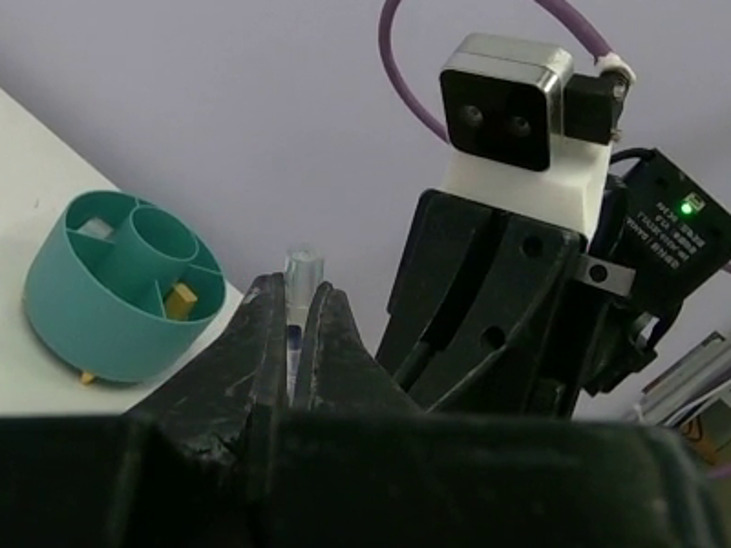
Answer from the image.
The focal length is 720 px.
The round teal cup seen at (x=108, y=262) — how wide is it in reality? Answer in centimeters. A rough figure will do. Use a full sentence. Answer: The physical width of the round teal cup seen at (x=108, y=262) comes out to 13 centimeters.
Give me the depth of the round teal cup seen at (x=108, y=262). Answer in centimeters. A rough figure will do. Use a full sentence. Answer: The round teal cup seen at (x=108, y=262) sits 55 centimeters from the camera.
